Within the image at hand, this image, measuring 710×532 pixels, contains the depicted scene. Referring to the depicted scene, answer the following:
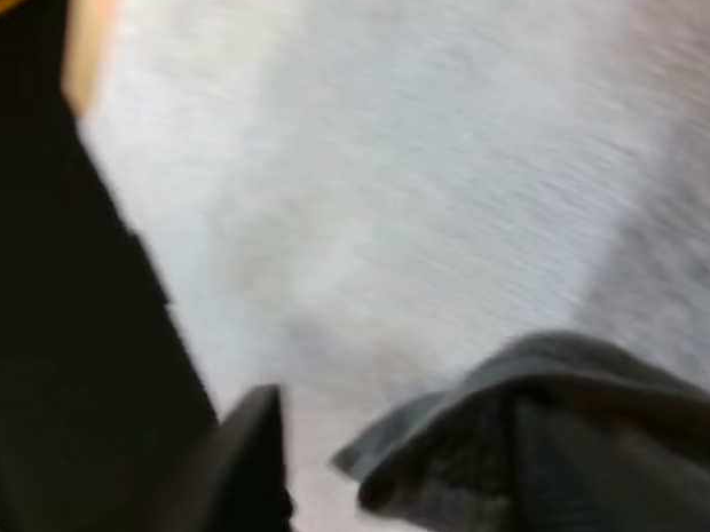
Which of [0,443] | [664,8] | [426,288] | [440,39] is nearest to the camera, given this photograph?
[664,8]

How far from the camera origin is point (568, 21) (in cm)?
20.3

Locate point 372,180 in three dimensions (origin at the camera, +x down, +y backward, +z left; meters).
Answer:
(-0.038, -0.310, -0.008)

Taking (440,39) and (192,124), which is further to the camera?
(192,124)

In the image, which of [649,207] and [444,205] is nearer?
[649,207]

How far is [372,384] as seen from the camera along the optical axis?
376mm

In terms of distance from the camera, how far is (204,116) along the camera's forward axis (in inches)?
16.70

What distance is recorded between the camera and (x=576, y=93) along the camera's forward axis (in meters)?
0.21

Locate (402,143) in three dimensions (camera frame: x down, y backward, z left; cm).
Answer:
(-5.0, -28.4, -1.9)

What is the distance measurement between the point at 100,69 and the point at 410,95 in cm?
36.0

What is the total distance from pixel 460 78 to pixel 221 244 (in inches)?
10.68

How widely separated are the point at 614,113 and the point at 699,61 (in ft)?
0.10

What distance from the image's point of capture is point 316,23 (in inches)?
11.84

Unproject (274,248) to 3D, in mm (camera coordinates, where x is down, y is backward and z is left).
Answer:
(-10, -415, 48)

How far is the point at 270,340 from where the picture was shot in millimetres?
468

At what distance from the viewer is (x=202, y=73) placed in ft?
1.33

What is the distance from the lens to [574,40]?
0.20 m

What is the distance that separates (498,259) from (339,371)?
0.547ft

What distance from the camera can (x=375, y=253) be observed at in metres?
0.33

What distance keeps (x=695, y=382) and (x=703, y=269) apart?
0.04 metres

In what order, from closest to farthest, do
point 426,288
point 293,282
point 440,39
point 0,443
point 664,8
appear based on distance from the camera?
1. point 664,8
2. point 440,39
3. point 426,288
4. point 293,282
5. point 0,443

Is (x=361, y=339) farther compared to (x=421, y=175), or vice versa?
(x=361, y=339)

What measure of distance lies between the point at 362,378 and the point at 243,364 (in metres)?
0.17
